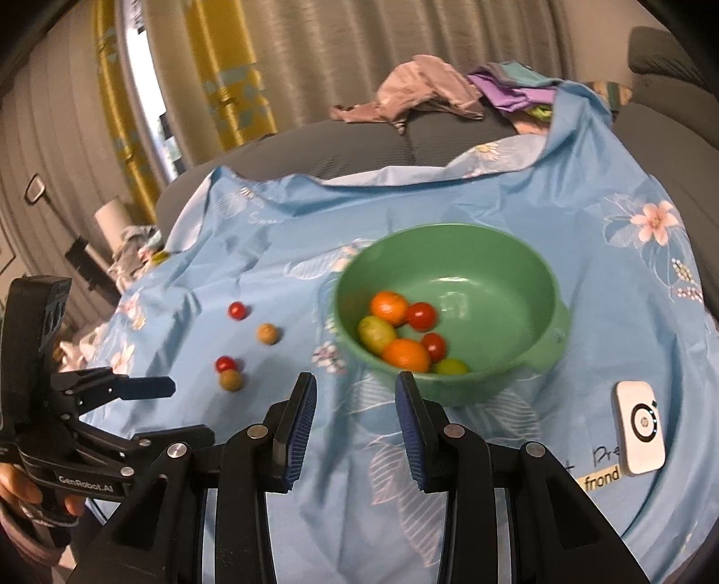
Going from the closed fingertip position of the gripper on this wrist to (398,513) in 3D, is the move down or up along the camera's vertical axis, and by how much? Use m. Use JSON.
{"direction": "down", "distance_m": 0.113}

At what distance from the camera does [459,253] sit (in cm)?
30.0

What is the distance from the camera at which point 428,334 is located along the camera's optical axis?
257 millimetres

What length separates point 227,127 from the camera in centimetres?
83.2

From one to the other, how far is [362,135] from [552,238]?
466 mm

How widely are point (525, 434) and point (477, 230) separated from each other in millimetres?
212

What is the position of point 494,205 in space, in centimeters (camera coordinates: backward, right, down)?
(-43.6, 24.8, -18.6)

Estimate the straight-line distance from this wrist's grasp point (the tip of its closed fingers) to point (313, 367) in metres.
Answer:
0.153

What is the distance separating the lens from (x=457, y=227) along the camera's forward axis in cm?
28.7

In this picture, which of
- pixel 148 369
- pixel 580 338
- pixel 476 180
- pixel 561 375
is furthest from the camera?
pixel 476 180

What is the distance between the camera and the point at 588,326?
0.236 meters

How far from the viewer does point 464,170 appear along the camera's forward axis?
19.72 inches

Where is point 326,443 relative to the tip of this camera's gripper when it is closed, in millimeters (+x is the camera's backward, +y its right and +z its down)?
(-58, -25, 64)

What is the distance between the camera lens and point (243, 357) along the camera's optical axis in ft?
1.046

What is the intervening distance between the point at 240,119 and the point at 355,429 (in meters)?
1.115

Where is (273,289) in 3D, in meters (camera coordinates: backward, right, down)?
(-0.395, -0.125, -0.027)

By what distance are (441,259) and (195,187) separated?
0.683m

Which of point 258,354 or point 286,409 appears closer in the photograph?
point 286,409

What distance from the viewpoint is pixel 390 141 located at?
55.4 centimetres

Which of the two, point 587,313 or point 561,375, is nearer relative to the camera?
point 561,375

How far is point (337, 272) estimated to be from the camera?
350 millimetres

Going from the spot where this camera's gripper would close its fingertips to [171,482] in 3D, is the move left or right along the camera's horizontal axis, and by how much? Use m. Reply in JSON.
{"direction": "left", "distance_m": 0.049}

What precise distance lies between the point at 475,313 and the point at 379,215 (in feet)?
0.994

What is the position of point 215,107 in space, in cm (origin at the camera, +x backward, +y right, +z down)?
(-77.0, -56.7, -79.5)

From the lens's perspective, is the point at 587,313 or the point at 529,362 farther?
the point at 587,313

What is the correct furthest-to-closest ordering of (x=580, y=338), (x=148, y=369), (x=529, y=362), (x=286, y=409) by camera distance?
1. (x=148, y=369)
2. (x=580, y=338)
3. (x=529, y=362)
4. (x=286, y=409)

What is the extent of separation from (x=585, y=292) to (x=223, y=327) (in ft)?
1.659
